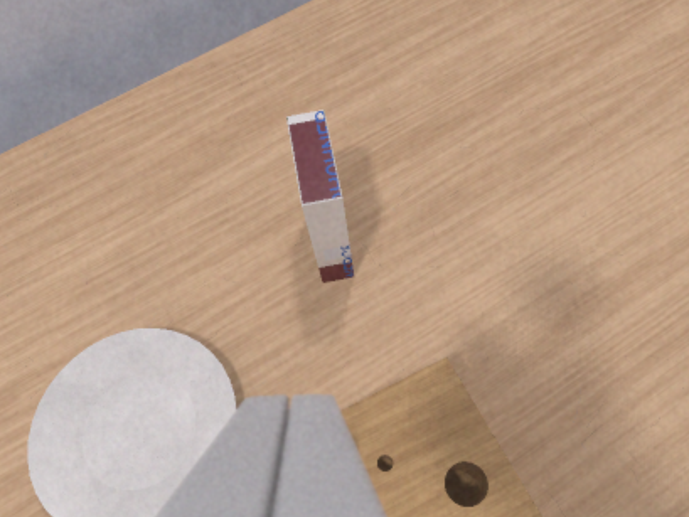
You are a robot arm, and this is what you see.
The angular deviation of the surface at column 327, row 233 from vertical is 0°.
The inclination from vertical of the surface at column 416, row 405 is 90°.
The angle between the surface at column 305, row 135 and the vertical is 90°.
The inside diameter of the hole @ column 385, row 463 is 0.4in.
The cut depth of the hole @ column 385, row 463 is 0.7in.
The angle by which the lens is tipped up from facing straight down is 28°.
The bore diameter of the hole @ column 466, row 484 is 1.0in.
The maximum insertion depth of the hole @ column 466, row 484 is 1.7in.
